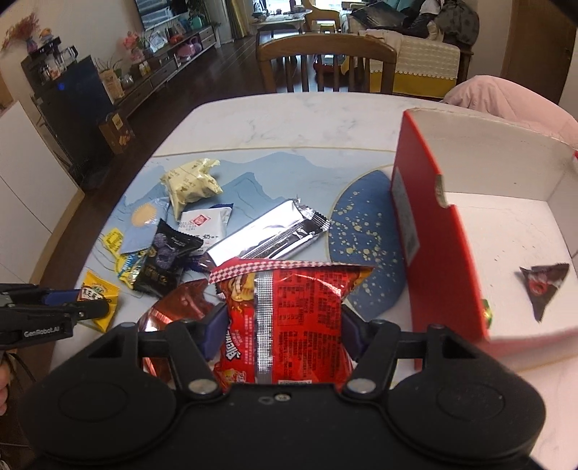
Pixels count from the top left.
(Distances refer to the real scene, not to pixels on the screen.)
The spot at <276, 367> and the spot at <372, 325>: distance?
About 5.4 cm, straight-line.

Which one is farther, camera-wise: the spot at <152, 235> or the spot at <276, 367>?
My answer is the spot at <152, 235>.

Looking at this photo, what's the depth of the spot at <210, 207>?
30.1 cm, roughly.

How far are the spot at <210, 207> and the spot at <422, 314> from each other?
Estimated: 24.6 cm.

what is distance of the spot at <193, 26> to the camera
I'd say 279.3 cm.

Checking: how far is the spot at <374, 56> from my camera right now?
Estimated at 65.7 cm.

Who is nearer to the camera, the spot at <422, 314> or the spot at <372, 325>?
Going with the spot at <372, 325>.

